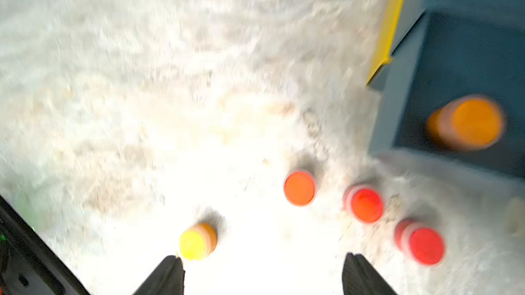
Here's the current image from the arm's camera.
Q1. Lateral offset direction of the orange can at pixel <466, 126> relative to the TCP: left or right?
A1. Right

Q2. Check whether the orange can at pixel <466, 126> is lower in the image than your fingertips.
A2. No

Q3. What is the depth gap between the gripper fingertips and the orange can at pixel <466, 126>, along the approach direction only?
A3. Roughly 8.9 centimeters

